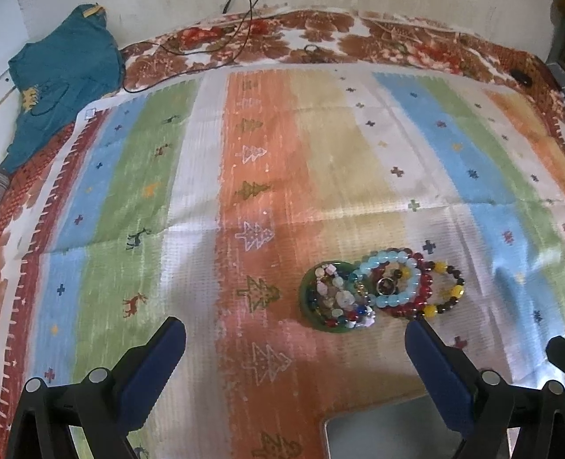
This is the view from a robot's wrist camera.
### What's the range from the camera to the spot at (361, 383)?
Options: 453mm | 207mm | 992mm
207mm

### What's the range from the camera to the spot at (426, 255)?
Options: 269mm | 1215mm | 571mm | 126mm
269mm

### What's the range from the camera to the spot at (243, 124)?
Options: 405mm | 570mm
405mm

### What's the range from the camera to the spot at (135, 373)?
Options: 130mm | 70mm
70mm

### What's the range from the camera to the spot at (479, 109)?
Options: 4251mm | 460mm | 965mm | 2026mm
460mm

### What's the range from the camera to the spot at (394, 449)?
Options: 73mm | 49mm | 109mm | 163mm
163mm

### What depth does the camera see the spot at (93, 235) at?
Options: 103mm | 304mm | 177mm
304mm

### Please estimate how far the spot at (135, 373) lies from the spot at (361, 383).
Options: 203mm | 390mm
203mm

